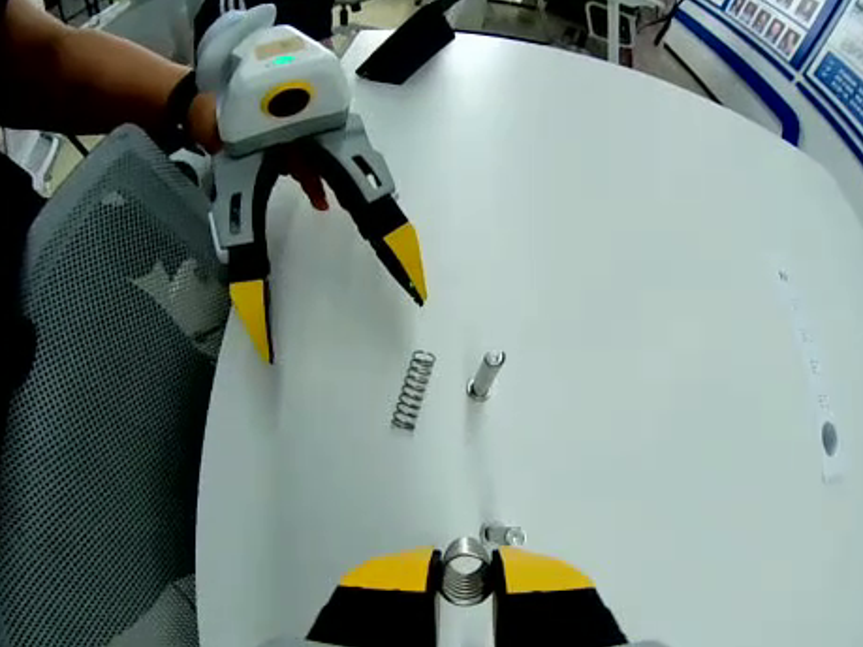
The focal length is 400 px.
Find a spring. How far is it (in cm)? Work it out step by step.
Pixel: (408, 407)
Opposite edges: (402, 427), (425, 352)
Size in the image = √((425 − 402)² + (427 − 352)²) = 78 px
True size ≈ 5.4 cm
Distance = focal length × true size ÷ size in the image = 400 × 5.4 ÷ 78 = 27.7 cm
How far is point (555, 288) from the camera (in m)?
0.312
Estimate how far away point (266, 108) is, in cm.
14.8
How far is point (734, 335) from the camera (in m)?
0.326
